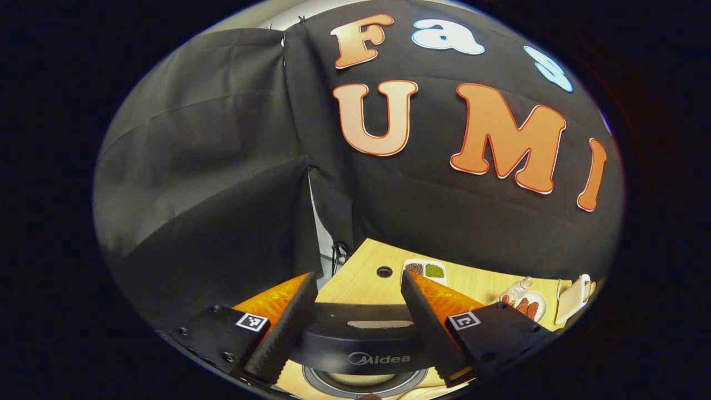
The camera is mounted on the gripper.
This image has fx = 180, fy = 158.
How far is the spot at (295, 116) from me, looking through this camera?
69.5 cm.

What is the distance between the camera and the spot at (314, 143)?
It's 76.1 cm away.

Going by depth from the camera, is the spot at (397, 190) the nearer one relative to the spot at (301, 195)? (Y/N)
Y

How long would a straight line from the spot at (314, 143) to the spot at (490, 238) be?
Best guess: 82.9 cm.

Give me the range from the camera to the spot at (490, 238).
It's 44.7 cm away.

